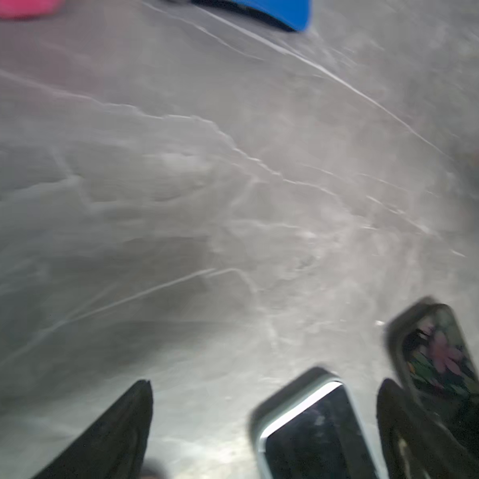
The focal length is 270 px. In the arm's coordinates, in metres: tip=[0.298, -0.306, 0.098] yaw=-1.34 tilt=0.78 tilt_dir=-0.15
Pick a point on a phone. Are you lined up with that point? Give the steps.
Phone: at (307, 434)
Going straight down, the gripper lands at: (217, 360)
Gap right in the image ≈ 0.060 m
Gap up in the image ≈ -0.045 m
Image right, in the arm's axes = (cos(yaw), sin(yaw)) = (cos(-1.34), sin(-1.34)) = (0.229, -0.973)
Image up, in the arm's axes = (-sin(yaw), cos(yaw)) = (0.973, 0.229)
Move = gap right · image right + gap up · image up = 0.060 · (0.229, -0.973) + (-0.045) · (0.973, 0.229) = (-0.030, -0.069) m
New position = tip + move = (0.298, -0.306) + (-0.030, -0.069) = (0.268, -0.375) m
Distance to move = √((-0.030)² + (-0.069)²) = 0.075 m
Lined up (within 0.02 m)? 0.075 ≥ 0.02, so no
